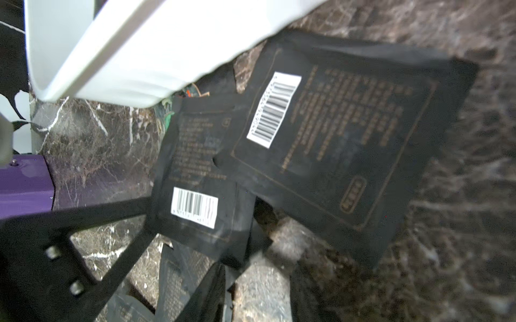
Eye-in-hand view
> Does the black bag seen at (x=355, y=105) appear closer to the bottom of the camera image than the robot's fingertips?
no
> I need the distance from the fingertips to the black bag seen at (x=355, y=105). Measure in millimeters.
88 mm
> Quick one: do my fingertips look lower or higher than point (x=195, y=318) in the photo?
higher
